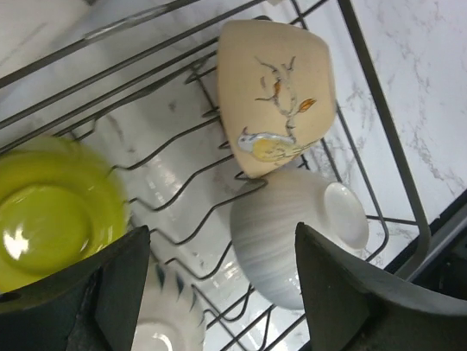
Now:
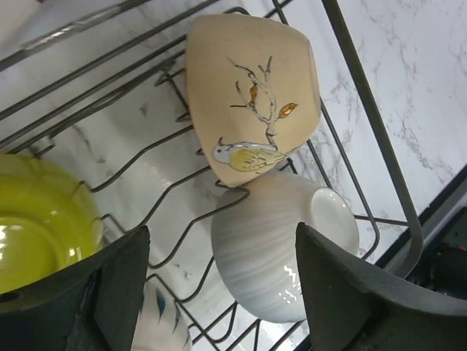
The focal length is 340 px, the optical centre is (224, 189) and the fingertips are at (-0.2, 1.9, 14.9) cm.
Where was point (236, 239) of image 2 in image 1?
[253, 224]
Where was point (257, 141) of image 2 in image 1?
[278, 132]
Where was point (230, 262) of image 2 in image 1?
[247, 246]
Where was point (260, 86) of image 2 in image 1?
[283, 82]
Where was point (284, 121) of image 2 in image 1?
[303, 115]
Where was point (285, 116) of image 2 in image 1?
[304, 110]
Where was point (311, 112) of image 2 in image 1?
[327, 109]
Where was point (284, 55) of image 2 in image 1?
[305, 57]
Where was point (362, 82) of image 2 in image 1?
[376, 89]
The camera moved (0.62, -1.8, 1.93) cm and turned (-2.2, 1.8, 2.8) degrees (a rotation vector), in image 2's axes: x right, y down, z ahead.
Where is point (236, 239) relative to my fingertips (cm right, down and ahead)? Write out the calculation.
Same point in image 1: (253, 224)
Lens distortion: small
Corrected for the turn = (253, 224) rotated by (2.2, -1.8, -2.8) degrees = (244, 210)
Parallax in y = 210 - 239 = -29 px
Pixels from centre = 210 - 189 = 21 px
Depth = (focal length × move down - pixels from centre × move ahead) / parallax = (340 × (-1.8) - 21 × 1.93) / (-29) = (-612 - 40.53) / (-29) = -652.53 / (-29) = 22.5 cm
Right of the camera = (x - centre x) × depth / focal length = (236 - 224) × 22.5 / 340 = 0.8 cm
Down from the camera = (y - centre y) × depth / focal length = (239 - 189) × 22.5 / 340 = 3.3 cm
Offset = (right, down, depth) - fingertips = (0.8, 3.3, 22.5) - (-0.2, 1.9, 14.9) = (1.0, 1.4, 7.6) cm
Would closing now pinch that exact spot? no
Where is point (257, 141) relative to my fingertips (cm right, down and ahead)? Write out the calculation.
Same point in image 1: (278, 132)
Lens distortion: small
Corrected for the turn = (278, 132) rotated by (2.2, -1.8, -2.8) degrees = (264, 116)
Parallax in y = 116 - 141 = -25 px
Pixels from centre = 116 - 189 = -73 px
Depth = (focal length × move down - pixels from centre × move ahead) / parallax = (340 × (-1.8) - (-73) × 1.93) / (-25) = (-612 - (-140.89)) / (-25) = -471.11 / (-25) = 18.8 cm
Right of the camera = (x - centre x) × depth / focal length = (257 - 224) × 18.8 / 340 = 1.8 cm
Down from the camera = (y - centre y) × depth / focal length = (141 - 189) × 18.8 / 340 = -2.7 cm
Offset = (right, down, depth) - fingertips = (1.8, -2.7, 18.8) - (-0.2, 1.9, 14.9) = (2.0, -4.6, 3.9) cm
Would closing now pinch that exact spot? no
